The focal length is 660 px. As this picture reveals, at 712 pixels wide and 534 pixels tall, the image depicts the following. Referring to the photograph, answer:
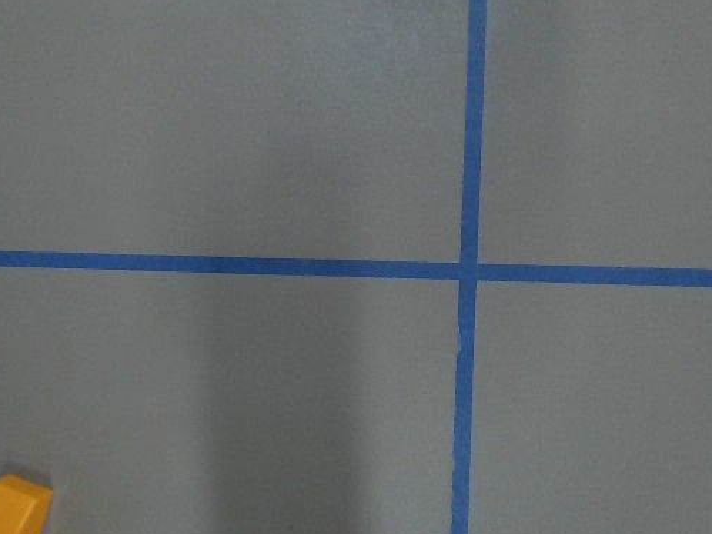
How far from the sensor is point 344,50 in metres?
0.391

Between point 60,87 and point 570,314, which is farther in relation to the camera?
point 60,87

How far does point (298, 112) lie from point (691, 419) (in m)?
0.279

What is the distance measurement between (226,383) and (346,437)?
7.7 cm

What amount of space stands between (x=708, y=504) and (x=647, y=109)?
0.219m

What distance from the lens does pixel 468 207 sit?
38.0 cm

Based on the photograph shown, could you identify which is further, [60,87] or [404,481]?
[60,87]

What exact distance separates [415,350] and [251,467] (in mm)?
118

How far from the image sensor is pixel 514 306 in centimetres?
37.6

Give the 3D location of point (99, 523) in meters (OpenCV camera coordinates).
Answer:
(-0.155, 0.154, 0.387)

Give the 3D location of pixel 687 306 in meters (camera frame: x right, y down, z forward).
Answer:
(0.181, 0.022, 0.369)

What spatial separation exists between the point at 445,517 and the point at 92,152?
0.301 meters

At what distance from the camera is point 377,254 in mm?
383

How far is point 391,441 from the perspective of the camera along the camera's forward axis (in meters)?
0.377

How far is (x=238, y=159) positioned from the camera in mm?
392

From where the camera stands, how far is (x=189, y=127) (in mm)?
396

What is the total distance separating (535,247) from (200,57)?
227mm

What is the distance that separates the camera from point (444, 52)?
386 millimetres

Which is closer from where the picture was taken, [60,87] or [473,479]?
[473,479]

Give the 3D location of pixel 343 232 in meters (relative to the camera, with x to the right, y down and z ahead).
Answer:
(-0.008, -0.020, 0.385)

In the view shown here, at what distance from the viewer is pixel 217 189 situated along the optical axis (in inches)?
15.44
